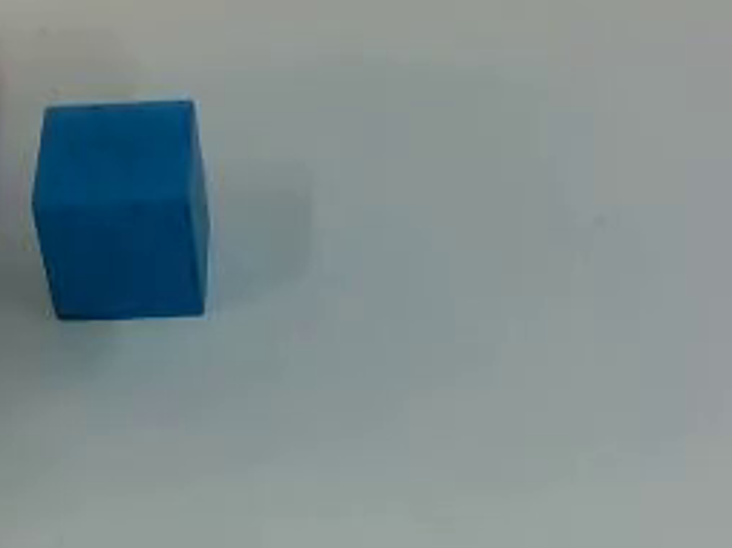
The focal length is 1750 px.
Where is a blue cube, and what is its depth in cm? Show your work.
Location: (119, 180)
Edge pixels: (114, 103), (124, 317)
Size in pixels = √((124 − 114)² + (317 − 103)²) = 214 px
Physical size ≈ 6.7 cm
Distance from the camera = focal length × physical size ÷ size in pixels = 1750 × 6.7 ÷ 214 = 54.8 cm
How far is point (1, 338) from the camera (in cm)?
56.9
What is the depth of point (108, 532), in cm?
51.3
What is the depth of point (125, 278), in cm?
55.8
